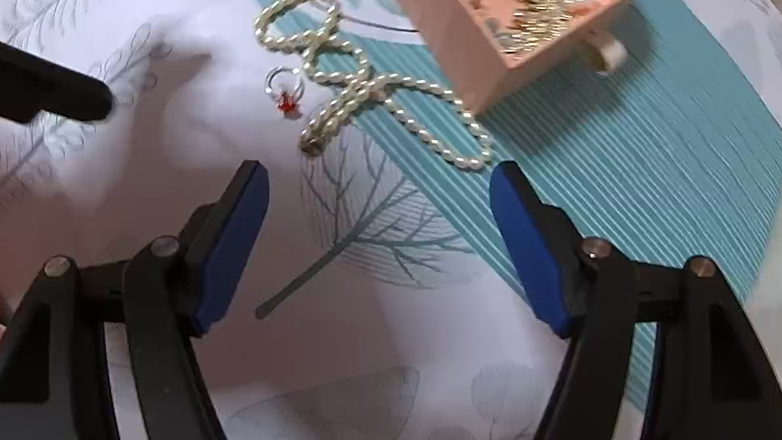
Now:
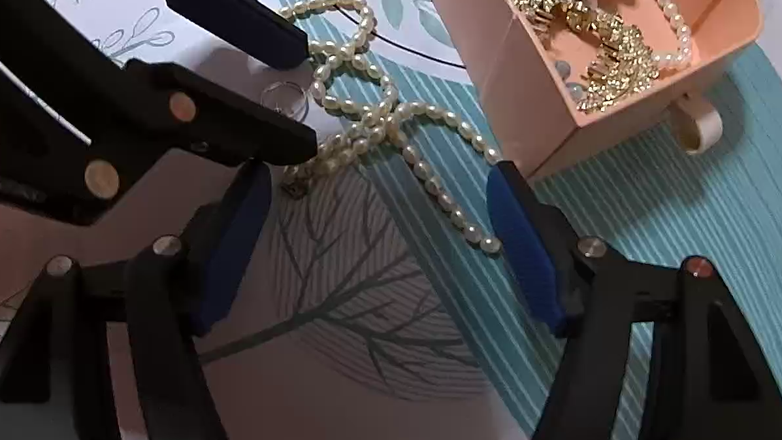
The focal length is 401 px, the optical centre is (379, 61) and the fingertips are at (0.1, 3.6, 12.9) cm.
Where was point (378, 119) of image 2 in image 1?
[361, 83]
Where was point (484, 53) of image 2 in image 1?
[431, 20]
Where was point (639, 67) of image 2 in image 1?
[554, 13]
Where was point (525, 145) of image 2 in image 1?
[471, 85]
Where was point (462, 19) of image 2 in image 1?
out of view
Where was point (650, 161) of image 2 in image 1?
[571, 82]
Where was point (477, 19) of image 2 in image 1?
out of view
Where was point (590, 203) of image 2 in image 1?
[530, 120]
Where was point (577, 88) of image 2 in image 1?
[505, 37]
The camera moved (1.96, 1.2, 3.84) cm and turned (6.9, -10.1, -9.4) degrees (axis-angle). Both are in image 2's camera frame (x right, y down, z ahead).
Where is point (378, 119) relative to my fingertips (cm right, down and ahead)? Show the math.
Same point in image 1: (361, 83)
Lens distortion: small
Without the rotation = (361, 83) rotated by (-6.9, 10.1, 9.4) degrees = (425, 135)
Shift in x = 425 - 378 = 47 px
Pixels from centre = 425 - 379 = 46 px
Depth = (focal length * move right - pixels from centre * move ahead) / shift = (401 * 1.96 - 46 * 3.84) / 47 = (785.96 - 176.64) / 47 = 609.32 / 47 = 13.0 cm
Right of the camera = (x - centre x) * depth / focal length = (378 - 379) * 13.0 / 401 = 0.0 cm
Down from the camera = (y - centre y) * depth / focal length = (119 - 61) * 13.0 / 401 = 1.9 cm
Offset = (right, down, depth) - fingertips = (0.0, 1.9, 13.0) - (0.1, 3.6, 12.9) = (-0.1, -1.7, 0.1) cm
Would the fingertips close on that exact spot? maybe
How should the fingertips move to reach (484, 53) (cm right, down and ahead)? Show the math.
Same point in image 1: (431, 20)
Lens distortion: small
Without the rotation = (431, 20) rotated by (-6.9, 10.1, 9.4) degrees = (507, 83)
Shift in y = 83 - 53 = 30 px
Pixels from centre = 83 - 61 = 22 px
Depth = (focal length * move down - pixels from centre * move ahead) / shift = (401 * 1.2 - 22 * 3.84) / 30 = (481.2 - 84.48) / 30 = 396.72 / 30 = 13.2 cm
Right of the camera = (x - centre x) * depth / focal length = (484 - 379) * 13.2 / 401 = 3.5 cm
Down from the camera = (y - centre y) * depth / focal length = (53 - 61) * 13.2 / 401 = -0.3 cm
Offset = (right, down, depth) - fingertips = (3.5, -0.3, 13.2) - (0.1, 3.6, 12.9) = (3.4, -3.9, 0.3) cm
Would the fingertips close on that exact spot? no
